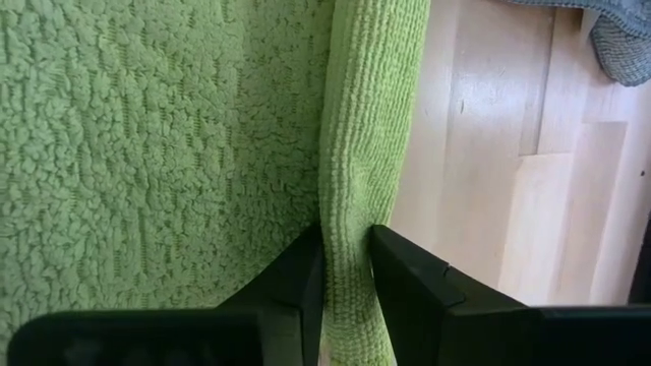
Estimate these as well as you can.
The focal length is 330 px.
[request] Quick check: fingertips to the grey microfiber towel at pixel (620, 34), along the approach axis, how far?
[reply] Something like 5.5 centimeters.
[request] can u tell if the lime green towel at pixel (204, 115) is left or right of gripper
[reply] Left, I think.
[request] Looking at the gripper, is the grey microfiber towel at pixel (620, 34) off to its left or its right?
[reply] It's right for the grey microfiber towel at pixel (620, 34).
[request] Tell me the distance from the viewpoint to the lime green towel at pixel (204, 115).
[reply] The camera is 8.4 centimeters from the lime green towel at pixel (204, 115).
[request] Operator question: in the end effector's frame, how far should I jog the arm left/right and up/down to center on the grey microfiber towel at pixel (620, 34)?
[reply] The in-plane displacement from the gripper axis to the grey microfiber towel at pixel (620, 34) amounts to 11.3 centimeters to the right and 6.7 centimeters up.
